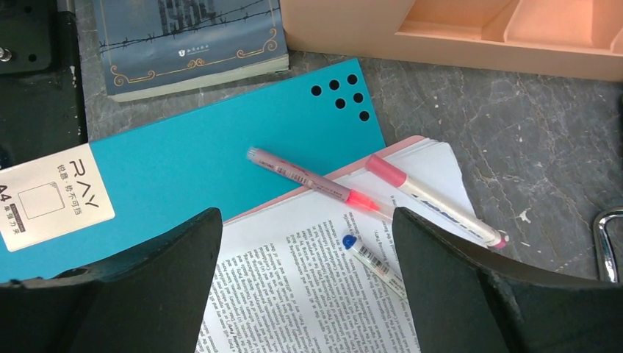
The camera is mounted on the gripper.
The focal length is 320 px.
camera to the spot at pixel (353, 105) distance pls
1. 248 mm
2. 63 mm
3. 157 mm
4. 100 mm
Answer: 1. 248 mm
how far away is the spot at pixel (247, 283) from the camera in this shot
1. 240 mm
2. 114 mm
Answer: 1. 240 mm
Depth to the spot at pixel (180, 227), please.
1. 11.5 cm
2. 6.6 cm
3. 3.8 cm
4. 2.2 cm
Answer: 1. 11.5 cm
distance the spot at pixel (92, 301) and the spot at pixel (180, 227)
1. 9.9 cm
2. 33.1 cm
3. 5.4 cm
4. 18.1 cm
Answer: 3. 5.4 cm
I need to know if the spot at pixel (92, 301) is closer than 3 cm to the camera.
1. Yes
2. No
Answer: 2. No
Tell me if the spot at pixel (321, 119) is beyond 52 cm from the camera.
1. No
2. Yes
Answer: 1. No
